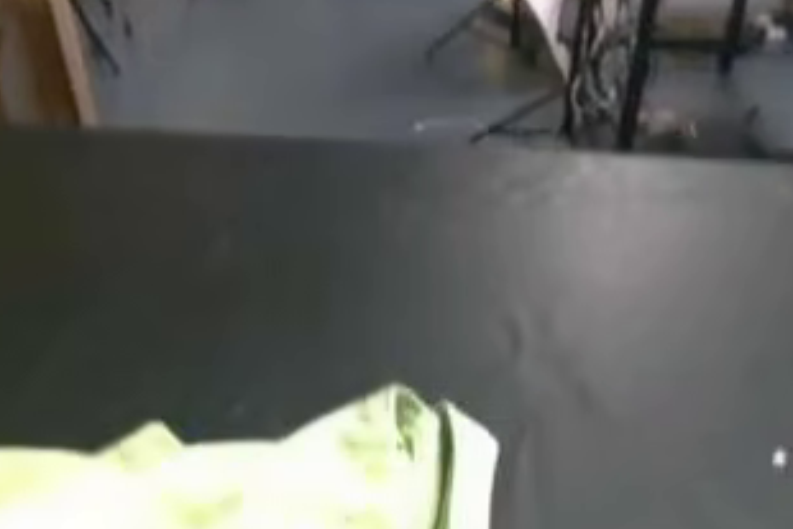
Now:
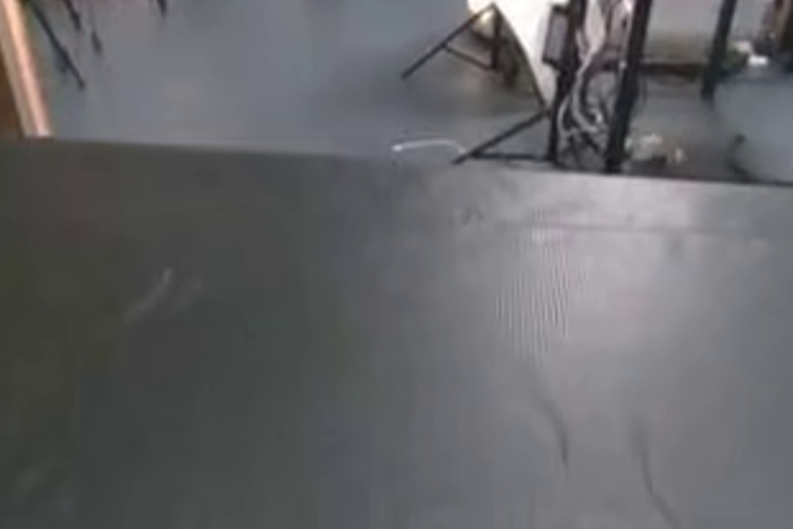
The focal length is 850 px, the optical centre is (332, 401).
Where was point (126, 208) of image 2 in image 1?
[191, 184]
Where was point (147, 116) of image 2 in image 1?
[179, 99]
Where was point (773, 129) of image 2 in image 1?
[787, 100]
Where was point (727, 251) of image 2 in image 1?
[660, 210]
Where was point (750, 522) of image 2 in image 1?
[640, 393]
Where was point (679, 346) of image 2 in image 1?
[610, 279]
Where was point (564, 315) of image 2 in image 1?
[526, 259]
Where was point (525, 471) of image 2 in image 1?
[487, 363]
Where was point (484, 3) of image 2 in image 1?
out of view
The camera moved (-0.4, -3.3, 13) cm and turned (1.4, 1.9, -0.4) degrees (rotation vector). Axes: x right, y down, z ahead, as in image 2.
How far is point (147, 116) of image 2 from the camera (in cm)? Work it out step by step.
In image 1: (179, 99)
Lens distortion: small
Corrected for the turn = (179, 99) rotated by (-1.4, -1.9, 0.4) degrees = (153, 119)
Shift in x = 153 − 147 = 6 px, too small to triangulate
Depth by eye ≈ 286.9 cm
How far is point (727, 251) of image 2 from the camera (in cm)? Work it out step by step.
In image 1: (660, 210)
Lens distortion: small
Corrected for the turn = (660, 210) rotated by (-1.4, -1.9, 0.4) degrees = (628, 236)
Shift in x = 628 − 727 = -99 px
Pixels from centre = 628 − 332 = 296 px
Depth = (focal length × move right − pixels from centre × move ahead) / shift = (850 × (-0.4) − 296 × 13) / (-99) = (-340 − 3848) / (-99) = -4188 / (-99) = 42.3 cm
